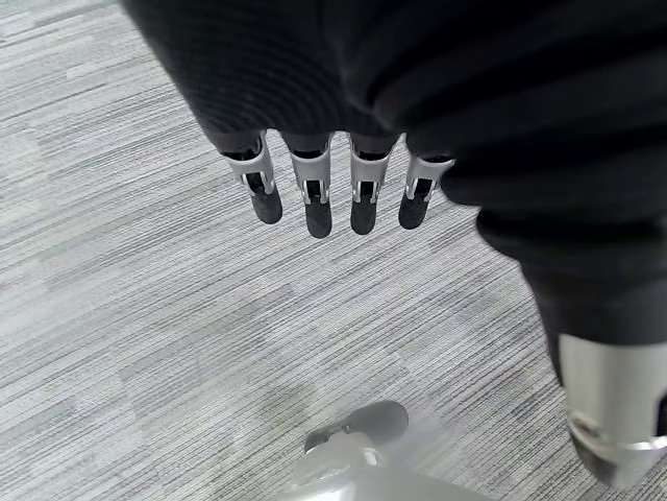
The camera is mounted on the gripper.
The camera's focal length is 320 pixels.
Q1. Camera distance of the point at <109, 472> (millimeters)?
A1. About 482 millimeters from the camera.

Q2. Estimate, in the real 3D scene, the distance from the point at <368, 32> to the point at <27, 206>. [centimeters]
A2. 82.3 centimeters or so.

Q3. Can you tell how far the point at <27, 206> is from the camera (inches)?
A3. I'd say 24.4 inches.

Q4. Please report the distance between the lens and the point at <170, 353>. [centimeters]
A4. About 54.8 centimeters.

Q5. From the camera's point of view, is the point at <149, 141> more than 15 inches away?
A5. Yes.

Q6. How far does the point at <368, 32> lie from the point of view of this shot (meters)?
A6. 0.062 meters from the camera.

